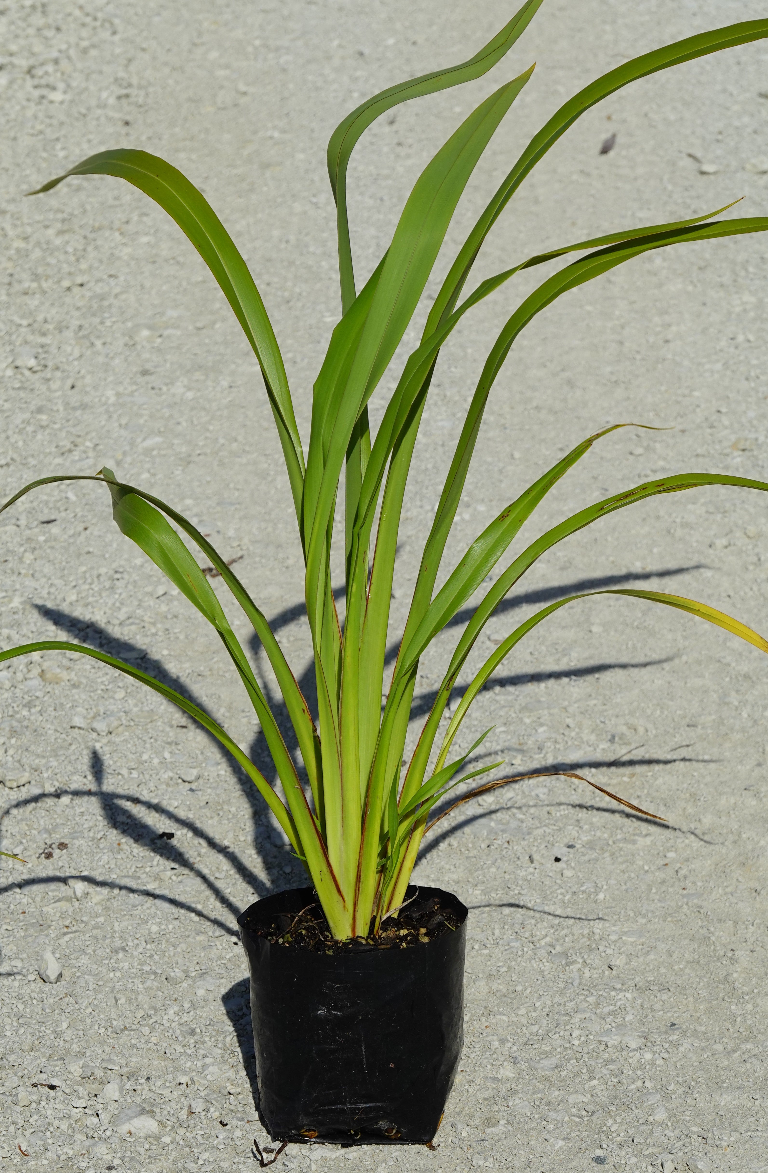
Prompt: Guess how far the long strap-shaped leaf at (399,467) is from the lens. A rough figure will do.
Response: Roughly 0.90 m

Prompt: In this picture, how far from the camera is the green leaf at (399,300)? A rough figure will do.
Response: Roughly 0.82 m

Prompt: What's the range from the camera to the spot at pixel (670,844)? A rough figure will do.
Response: Roughly 1.18 m

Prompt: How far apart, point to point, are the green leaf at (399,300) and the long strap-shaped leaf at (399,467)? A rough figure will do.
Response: Roughly 0.11 m

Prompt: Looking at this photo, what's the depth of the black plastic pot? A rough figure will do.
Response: Roughly 0.89 m

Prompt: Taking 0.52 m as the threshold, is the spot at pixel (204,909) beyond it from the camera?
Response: Yes

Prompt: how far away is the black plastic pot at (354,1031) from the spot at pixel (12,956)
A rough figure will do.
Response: Roughly 0.31 m

